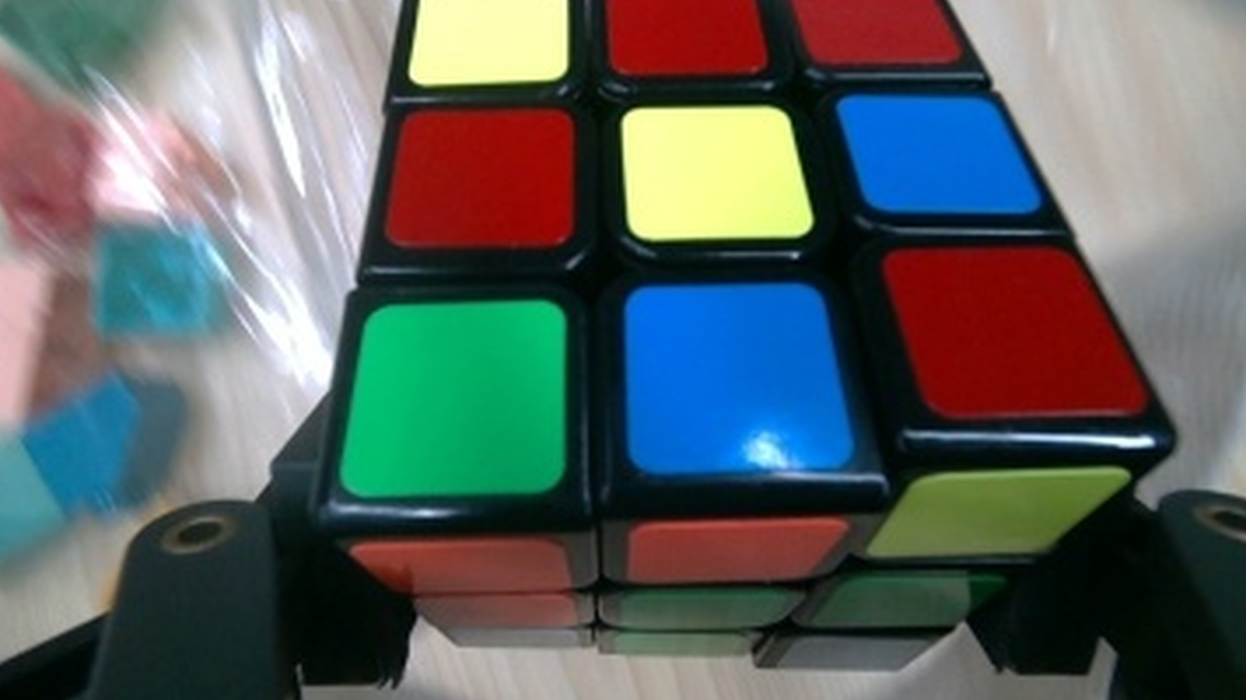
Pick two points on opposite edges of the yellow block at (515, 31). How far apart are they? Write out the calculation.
Actual size: about 1.7 cm
Edge pixels: (416, 36), (570, 29)
Size in pixels = sqrt((570 - 416)^2 + (36 - 29)^2) = 154 px
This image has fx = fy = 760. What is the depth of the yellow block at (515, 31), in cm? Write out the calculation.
Distance = focal length * actual size / size in pixels = 760 * 1.7 / 154 = 8.4 cm
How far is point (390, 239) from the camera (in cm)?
6.8
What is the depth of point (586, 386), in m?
0.062
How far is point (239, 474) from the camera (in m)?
0.241
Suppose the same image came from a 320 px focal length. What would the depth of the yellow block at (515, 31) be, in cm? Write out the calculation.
Distance = focal length * actual size / size in pixels = 320 * 1.7 / 154 = 3.5 cm
